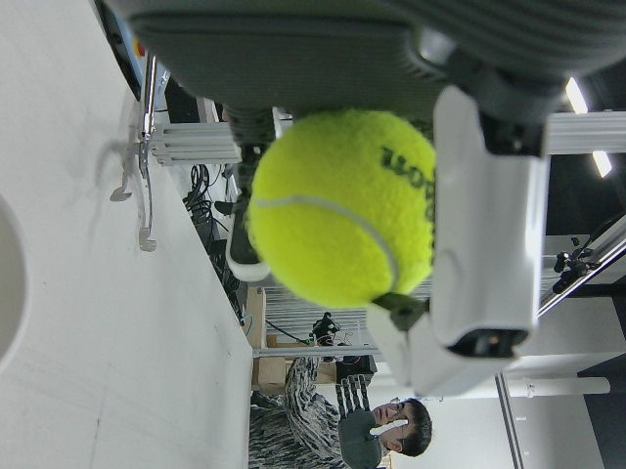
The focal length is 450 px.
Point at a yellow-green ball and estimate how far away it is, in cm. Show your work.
Location: (342, 204)
Edge pixels: (339, 307), (343, 111)
Apparent size = √((343 - 339)² + (307 - 111)²) = 196 px
True size ≈ 5.2 cm
Distance from the camera = focal length × true size / apparent size = 450 × 5.2 / 196 = 11.9 cm
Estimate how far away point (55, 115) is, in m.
0.421
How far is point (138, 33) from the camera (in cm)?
8.7
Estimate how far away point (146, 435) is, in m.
0.623
